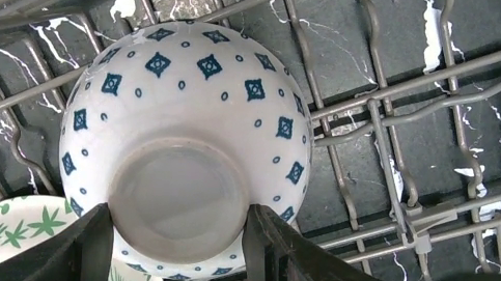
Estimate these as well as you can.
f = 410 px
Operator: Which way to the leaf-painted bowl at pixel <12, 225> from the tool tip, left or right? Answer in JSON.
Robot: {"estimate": "left"}
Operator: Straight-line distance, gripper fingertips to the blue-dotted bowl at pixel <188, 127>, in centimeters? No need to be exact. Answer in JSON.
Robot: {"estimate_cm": 4}
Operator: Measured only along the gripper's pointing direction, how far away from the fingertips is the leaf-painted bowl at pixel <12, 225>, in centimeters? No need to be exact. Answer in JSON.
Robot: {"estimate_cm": 2}
